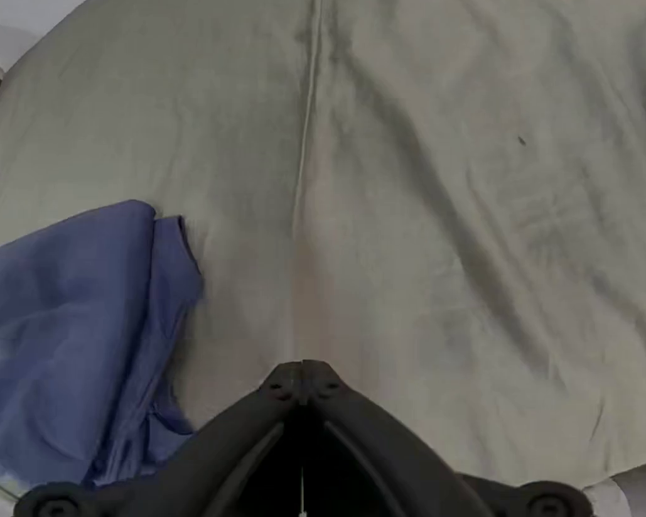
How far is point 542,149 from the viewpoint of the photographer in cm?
16.6

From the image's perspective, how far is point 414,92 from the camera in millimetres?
205

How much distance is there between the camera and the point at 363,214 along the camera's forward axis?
18.4cm

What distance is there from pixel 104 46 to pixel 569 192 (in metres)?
0.621

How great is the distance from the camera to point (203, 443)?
67 mm

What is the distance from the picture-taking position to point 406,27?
0.756ft

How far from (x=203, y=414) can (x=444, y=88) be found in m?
0.233

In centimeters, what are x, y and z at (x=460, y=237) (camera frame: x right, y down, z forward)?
(6.6, -0.9, 16.5)

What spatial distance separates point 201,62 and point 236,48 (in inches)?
1.53

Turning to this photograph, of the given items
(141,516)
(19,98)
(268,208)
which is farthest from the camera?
(19,98)

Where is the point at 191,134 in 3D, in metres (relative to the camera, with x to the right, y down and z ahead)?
(-0.102, -0.095, 0.253)

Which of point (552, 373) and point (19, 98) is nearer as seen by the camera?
point (552, 373)

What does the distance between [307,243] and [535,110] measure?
15.5 centimetres

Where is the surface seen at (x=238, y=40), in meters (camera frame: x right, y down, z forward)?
(-0.079, -0.206, 0.290)

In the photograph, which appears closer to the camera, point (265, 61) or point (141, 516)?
point (141, 516)

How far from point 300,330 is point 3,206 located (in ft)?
1.482

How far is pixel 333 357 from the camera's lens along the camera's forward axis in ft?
0.531

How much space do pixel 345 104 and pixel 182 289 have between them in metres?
0.153

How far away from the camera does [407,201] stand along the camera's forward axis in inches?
7.06

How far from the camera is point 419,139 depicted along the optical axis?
191 mm

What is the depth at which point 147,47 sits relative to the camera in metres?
0.356

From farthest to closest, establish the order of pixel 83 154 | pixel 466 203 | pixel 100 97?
1. pixel 100 97
2. pixel 83 154
3. pixel 466 203

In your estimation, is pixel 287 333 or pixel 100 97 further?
pixel 100 97
